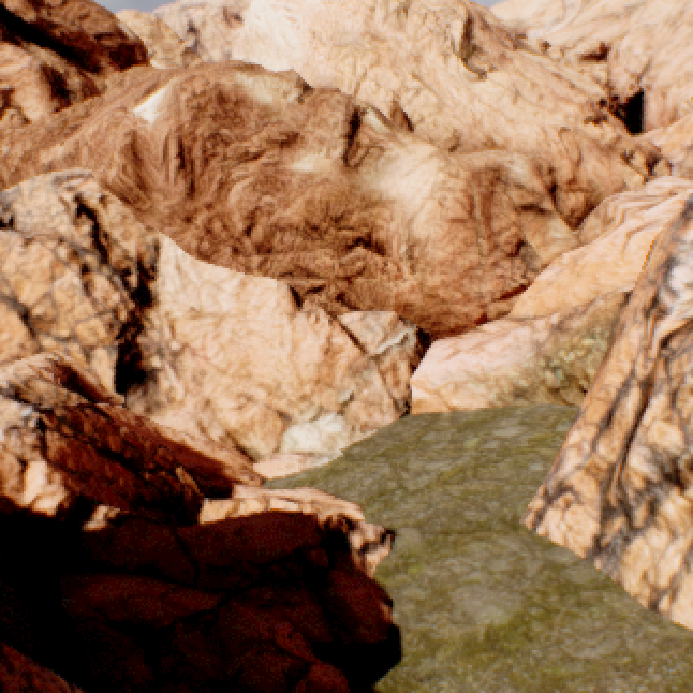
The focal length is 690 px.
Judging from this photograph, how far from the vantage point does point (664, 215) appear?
24.1 metres

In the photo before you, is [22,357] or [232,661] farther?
[22,357]

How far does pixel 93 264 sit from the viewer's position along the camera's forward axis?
24475 mm

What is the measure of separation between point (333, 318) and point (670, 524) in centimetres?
1581

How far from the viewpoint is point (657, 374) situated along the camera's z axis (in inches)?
472

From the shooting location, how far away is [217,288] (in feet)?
85.3

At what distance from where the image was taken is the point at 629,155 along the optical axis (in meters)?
33.7

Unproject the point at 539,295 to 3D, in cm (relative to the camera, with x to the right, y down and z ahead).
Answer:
(723, -203, 2657)

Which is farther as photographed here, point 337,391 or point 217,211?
point 217,211

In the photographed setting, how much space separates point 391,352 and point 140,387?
359 inches

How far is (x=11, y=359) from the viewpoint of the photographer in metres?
23.7

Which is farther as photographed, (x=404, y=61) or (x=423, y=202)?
(x=404, y=61)

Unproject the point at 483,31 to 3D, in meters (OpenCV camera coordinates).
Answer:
(6.49, -15.22, 32.75)

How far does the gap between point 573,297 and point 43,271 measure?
62.4 feet

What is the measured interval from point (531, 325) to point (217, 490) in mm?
11757

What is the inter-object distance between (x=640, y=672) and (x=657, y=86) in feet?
195

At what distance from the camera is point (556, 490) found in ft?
48.0

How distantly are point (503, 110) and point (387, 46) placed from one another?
20.5ft

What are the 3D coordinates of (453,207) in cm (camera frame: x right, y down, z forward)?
(395, -532, 2598)

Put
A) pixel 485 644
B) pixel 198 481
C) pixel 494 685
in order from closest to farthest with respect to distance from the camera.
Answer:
pixel 494 685, pixel 485 644, pixel 198 481

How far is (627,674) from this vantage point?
10460 mm

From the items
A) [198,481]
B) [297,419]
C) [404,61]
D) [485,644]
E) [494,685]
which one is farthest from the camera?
[404,61]

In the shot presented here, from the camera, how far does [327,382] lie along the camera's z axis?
79.1ft
